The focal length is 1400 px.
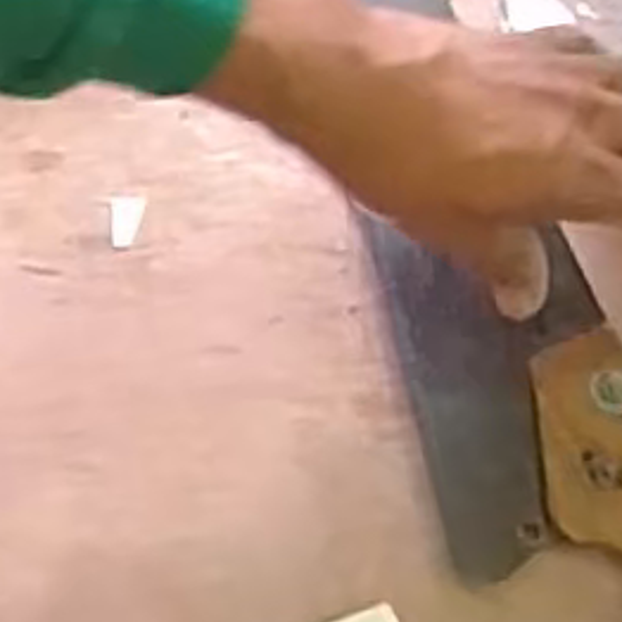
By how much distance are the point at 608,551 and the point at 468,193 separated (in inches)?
6.50

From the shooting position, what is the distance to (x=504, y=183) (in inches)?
19.49

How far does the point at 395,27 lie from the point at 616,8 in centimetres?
16.4

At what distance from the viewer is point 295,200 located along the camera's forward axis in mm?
617

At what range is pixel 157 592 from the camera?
55.3 cm

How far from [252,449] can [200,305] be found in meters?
0.068

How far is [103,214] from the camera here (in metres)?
0.608

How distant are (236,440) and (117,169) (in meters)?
0.133

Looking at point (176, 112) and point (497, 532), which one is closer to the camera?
point (497, 532)

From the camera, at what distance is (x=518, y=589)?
1.845ft

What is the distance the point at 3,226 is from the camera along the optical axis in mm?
602

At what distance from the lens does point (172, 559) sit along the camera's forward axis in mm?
558

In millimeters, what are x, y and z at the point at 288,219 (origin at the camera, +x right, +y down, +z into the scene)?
(-10, -40, 614)

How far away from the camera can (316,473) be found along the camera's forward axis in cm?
57.6

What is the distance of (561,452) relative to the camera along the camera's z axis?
0.576 m

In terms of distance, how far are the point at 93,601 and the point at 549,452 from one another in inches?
7.60

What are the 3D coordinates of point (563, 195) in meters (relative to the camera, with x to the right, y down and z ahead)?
(0.088, -0.040, 0.500)

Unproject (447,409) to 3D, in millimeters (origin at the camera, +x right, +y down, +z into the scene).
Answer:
(56, 41, 587)

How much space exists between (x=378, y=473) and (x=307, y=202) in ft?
0.405
